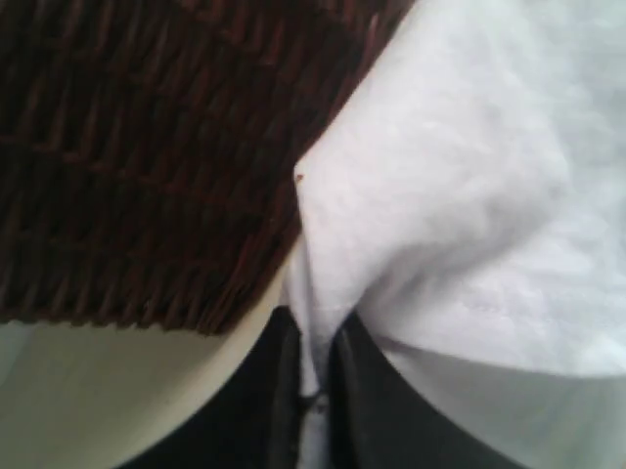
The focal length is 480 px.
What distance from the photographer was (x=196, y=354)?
367mm

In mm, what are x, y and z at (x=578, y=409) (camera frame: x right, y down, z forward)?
(109, 81, 199)

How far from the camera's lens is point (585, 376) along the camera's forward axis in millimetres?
200

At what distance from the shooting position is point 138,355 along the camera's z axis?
1.353 ft

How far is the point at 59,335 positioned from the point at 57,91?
1.308 ft

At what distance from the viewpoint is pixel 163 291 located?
28.6 centimetres

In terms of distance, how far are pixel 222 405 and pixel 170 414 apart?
33.2 centimetres

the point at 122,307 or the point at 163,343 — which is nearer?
the point at 122,307

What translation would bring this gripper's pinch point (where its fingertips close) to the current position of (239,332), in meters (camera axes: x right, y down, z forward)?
(-0.053, 0.054, 0.224)

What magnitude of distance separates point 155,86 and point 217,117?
3.7 cm

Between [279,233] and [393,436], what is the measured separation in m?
0.255

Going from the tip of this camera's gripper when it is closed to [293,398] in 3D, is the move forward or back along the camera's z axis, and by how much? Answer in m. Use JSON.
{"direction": "back", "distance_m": 0.043}

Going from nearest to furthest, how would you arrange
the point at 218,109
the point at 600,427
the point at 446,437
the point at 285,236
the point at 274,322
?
the point at 446,437 → the point at 274,322 → the point at 600,427 → the point at 218,109 → the point at 285,236

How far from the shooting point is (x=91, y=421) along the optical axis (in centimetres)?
43.1

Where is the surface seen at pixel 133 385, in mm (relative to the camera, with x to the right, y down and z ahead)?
(-148, 144, 406)

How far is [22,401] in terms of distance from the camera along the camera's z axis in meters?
0.520

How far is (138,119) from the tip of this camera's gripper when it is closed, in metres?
0.144

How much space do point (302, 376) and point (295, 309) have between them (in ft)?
0.076

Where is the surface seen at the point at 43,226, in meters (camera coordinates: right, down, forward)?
(-0.120, 0.006, 0.217)

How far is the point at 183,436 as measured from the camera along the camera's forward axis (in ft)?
0.216

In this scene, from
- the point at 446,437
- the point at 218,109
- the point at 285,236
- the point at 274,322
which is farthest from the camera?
the point at 285,236

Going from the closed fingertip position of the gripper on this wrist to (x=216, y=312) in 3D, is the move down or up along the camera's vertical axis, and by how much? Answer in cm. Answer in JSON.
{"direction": "down", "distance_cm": 3.5}

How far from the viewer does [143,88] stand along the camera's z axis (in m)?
0.210

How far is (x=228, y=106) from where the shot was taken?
24.4 centimetres

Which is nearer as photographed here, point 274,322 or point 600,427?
point 274,322
